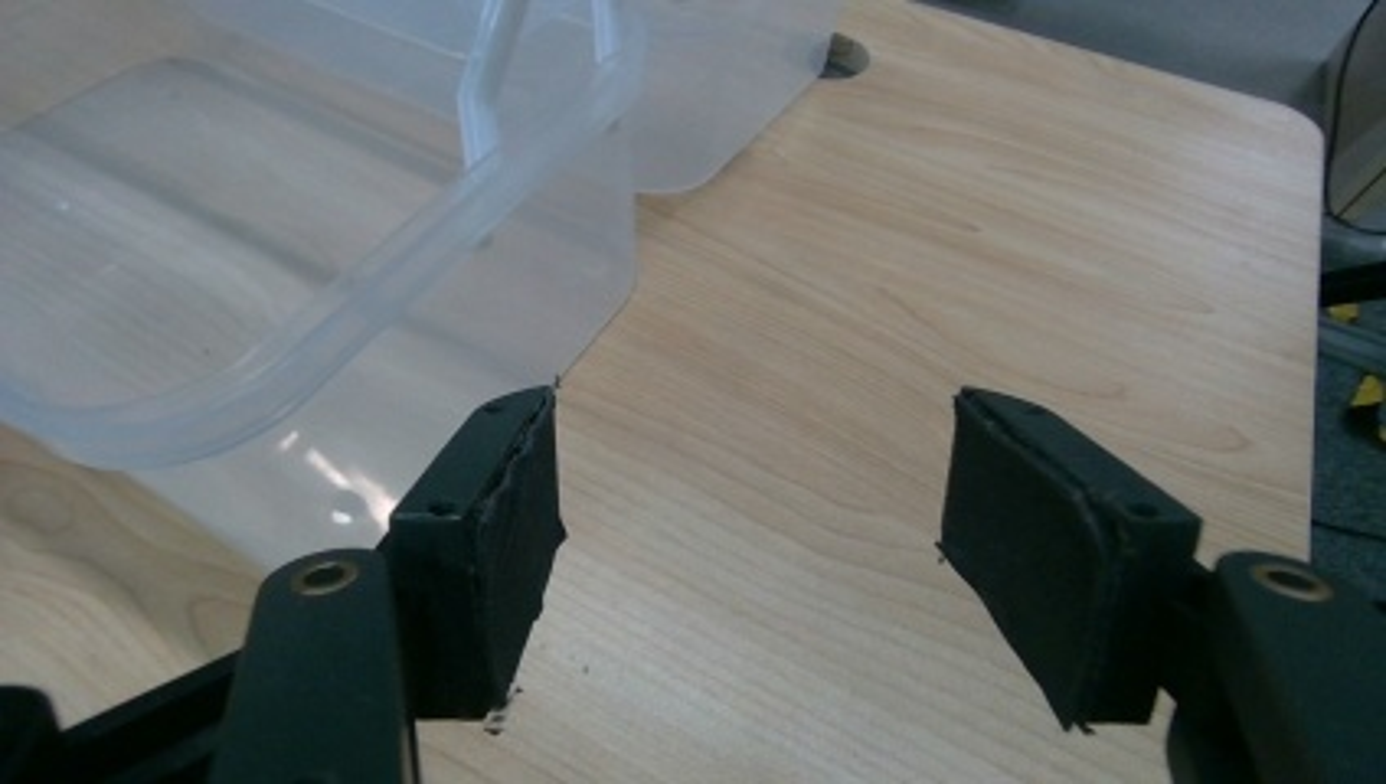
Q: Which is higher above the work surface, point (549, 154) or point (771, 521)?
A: point (549, 154)
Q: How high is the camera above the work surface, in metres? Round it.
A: 0.21 m
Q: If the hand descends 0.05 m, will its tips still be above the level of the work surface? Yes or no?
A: yes
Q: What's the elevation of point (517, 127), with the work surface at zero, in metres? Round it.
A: 0.10 m
